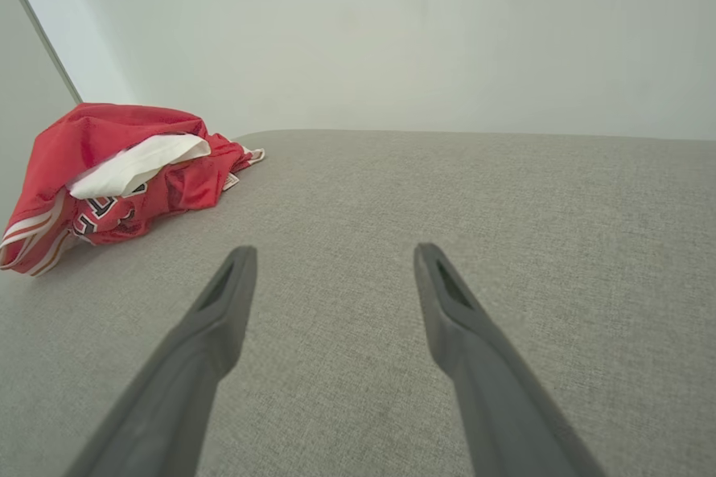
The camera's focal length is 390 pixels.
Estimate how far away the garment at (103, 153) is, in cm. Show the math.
Actual size ~ 13.3 cm
Edge pixels: (84, 104), (136, 235)
Size in the image = sqrt((136 - 84)**2 + (235 - 104)**2) = 141 px
Depth = focal length * actual size / size in the image = 390 * 13.3 / 141 = 36.8 cm
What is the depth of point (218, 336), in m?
0.082
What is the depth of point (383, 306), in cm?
23.3
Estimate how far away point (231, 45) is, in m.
0.745
